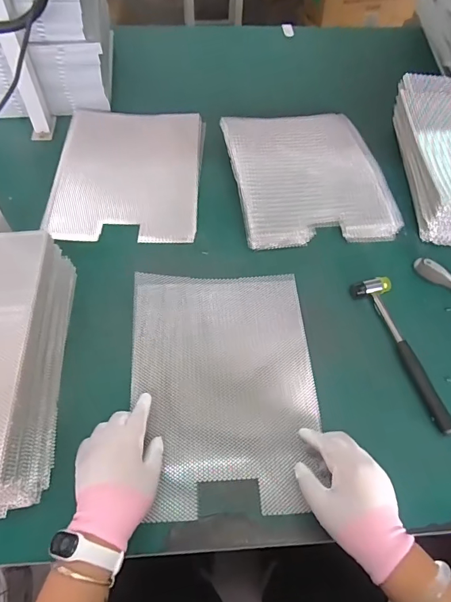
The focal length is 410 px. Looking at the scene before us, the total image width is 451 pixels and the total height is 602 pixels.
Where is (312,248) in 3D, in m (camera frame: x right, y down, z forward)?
(0.146, -0.087, 0.685)

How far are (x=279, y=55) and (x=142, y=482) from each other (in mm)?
1098

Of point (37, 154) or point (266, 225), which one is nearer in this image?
point (266, 225)

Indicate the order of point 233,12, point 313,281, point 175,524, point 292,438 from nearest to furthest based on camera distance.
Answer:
point 175,524 → point 292,438 → point 313,281 → point 233,12

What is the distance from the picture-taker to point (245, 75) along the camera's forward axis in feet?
3.70

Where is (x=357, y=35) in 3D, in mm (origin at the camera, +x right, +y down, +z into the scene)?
(341, -685, 1052)

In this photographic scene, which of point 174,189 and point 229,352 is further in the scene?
point 174,189

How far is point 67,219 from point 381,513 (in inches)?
24.48

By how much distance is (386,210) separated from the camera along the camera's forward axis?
2.326ft

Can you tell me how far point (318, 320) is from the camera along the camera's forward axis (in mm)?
653

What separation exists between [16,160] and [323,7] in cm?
200.0

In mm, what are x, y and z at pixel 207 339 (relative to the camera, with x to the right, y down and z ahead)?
(-27, 58, 608)

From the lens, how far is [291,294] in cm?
62.3

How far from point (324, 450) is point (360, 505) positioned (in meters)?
0.07

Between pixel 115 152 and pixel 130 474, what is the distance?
1.913 feet

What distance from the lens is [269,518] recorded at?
1.578 ft

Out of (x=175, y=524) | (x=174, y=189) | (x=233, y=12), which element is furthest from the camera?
(x=233, y=12)

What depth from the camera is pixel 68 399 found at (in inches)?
21.32

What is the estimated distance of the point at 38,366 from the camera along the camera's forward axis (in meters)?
0.51

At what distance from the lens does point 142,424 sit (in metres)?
0.47

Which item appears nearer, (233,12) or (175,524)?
(175,524)

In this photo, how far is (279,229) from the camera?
68.3cm

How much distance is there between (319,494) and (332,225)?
1.410ft
